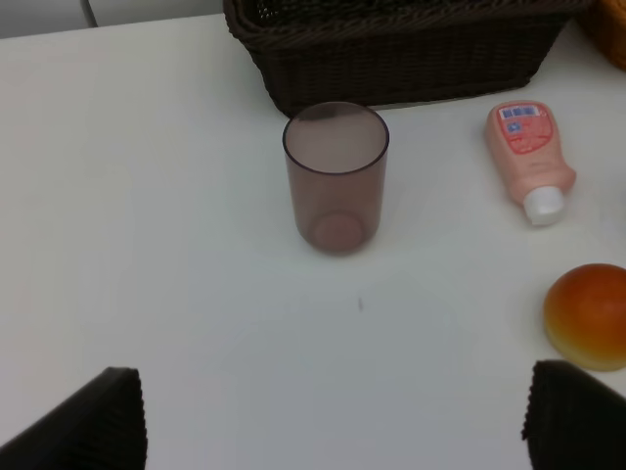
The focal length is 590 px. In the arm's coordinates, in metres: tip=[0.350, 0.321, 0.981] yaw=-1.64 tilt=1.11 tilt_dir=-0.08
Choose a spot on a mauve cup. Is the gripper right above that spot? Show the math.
Mauve cup: at (336, 176)
Where the gripper would land: below the picture
Offset right in the picture ≈ 0.013 m
Offset up in the picture ≈ 0.202 m
Picture right, in the arm's axes = (cos(yaw), sin(yaw)) = (cos(-1.64), sin(-1.64)) = (-0.069, -0.998)
Picture up, in the arm's axes = (-sin(yaw), cos(yaw)) = (0.998, -0.069)
Move = offset right × picture right + offset up × picture up = 0.013 × (-0.069, -0.998) + 0.202 × (0.998, -0.069) = (0.201, -0.027) m
Goal = tip + move = (0.350, 0.321) + (0.201, -0.027) = (0.551, 0.294) m
Length of the move = √(0.201² + (-0.027)²) = 0.203 m
Lined up (within 0.02 m)? 0.203 ≥ 0.02, so no
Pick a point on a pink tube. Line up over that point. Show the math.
Pink tube: at (526, 159)
Where the gripper would land: below the picture
Offset right in the picture ≈ 0.158 m
Offset up in the picture ≈ 0.274 m
Picture right, in the arm's axes = (cos(yaw), sin(yaw)) = (cos(-1.64), sin(-1.64)) = (-0.069, -0.998)
Picture up, in the arm's axes = (-sin(yaw), cos(yaw)) = (0.998, -0.069)
Move = offset right × picture right + offset up × picture up = 0.158 × (-0.069, -0.998) + 0.274 × (0.998, -0.069) = (0.263, -0.177) m
Goal = tip + move = (0.350, 0.321) + (0.263, -0.177) = (0.613, 0.144) m
Length of the move = √(0.263² + (-0.177)²) = 0.317 m
Lined up already (within 0.02 m)? 0.317 ≥ 0.02, so no
